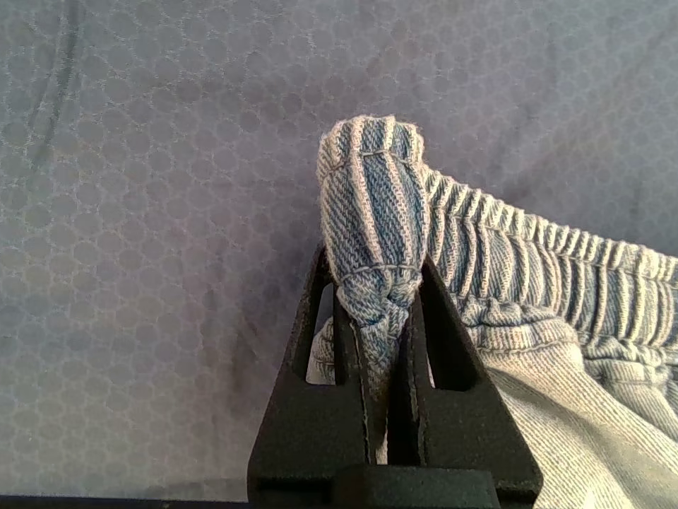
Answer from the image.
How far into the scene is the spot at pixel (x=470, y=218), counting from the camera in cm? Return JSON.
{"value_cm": 15.7}
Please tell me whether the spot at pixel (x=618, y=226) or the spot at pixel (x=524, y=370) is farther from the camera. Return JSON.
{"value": "spot at pixel (x=618, y=226)"}
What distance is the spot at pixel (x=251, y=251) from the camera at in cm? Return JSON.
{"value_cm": 17.4}
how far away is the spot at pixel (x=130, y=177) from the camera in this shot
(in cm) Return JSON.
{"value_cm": 16.1}
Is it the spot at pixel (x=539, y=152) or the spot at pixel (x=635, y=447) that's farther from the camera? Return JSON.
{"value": "spot at pixel (x=539, y=152)"}
